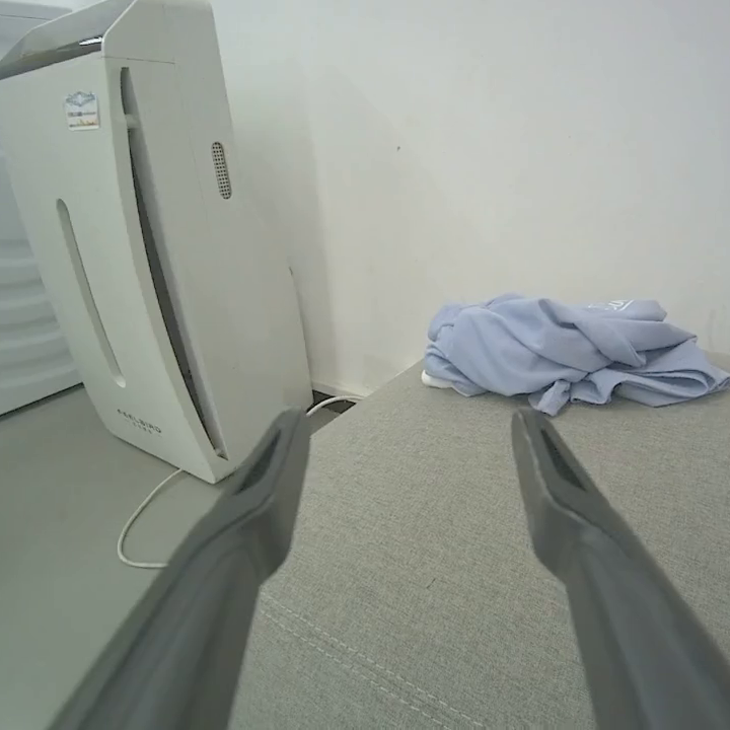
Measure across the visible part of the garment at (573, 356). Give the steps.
True size ≈ 24.7 cm
Edges: (426, 350), (709, 362)
Apparent size = √((709 − 426)² + (362 − 350)²) = 283 px
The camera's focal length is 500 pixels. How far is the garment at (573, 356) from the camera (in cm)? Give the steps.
Depth = focal length × true size ÷ apparent size = 500 × 24.7 ÷ 283 = 43.6 cm
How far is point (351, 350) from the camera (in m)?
1.126
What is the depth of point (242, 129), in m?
1.035
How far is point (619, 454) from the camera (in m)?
0.364
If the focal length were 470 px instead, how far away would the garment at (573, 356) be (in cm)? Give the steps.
Depth = focal length × true size ÷ apparent size = 470 × 24.7 ÷ 283 = 41.0 cm
